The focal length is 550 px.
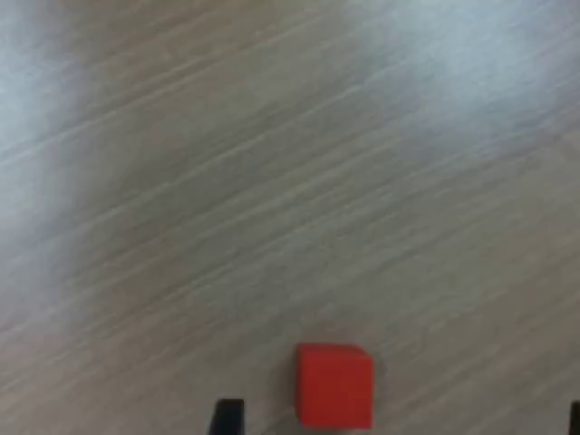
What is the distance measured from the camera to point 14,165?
0.736ft

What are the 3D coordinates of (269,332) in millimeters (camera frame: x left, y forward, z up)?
(8, 224, -46)

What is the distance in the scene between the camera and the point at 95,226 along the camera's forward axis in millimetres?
224

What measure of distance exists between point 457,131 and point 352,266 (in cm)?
7.3

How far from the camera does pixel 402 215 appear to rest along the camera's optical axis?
23.3cm

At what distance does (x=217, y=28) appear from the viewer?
0.772ft

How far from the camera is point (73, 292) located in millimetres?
221

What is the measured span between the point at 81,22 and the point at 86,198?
2.91 inches

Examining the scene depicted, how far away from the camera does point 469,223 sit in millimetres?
234

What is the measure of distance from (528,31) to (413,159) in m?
0.077

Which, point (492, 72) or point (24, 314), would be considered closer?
point (24, 314)

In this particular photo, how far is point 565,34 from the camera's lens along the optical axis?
0.245 m

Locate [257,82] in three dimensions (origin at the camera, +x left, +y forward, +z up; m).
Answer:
(0.013, 0.234, 0.058)

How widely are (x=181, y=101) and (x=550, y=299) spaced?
0.174 metres

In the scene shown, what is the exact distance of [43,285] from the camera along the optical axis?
0.722 ft

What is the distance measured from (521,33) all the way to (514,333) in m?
0.129

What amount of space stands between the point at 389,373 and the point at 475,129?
10.9cm

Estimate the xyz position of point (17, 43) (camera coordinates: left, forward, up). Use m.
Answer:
(0.111, 0.229, 0.072)

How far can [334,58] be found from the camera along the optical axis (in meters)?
0.238

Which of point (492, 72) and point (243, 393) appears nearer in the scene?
point (243, 393)
